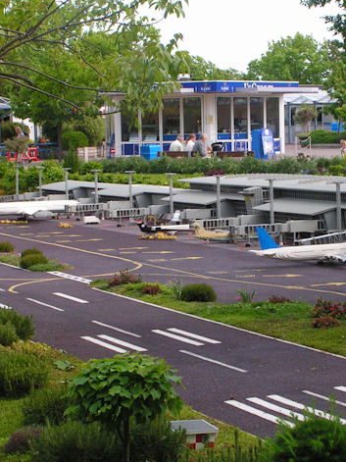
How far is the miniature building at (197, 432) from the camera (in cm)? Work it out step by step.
Opposite edges: (171, 429), (218, 429)
Real span ≈ 23.9 cm
Span in pixels = 218 - 171 = 47 px
Focal length ≈ 1290 px
Distance from the camera = focal length * real span / span in pixels = 1290 * 23.9 / 47 = 656.0 cm
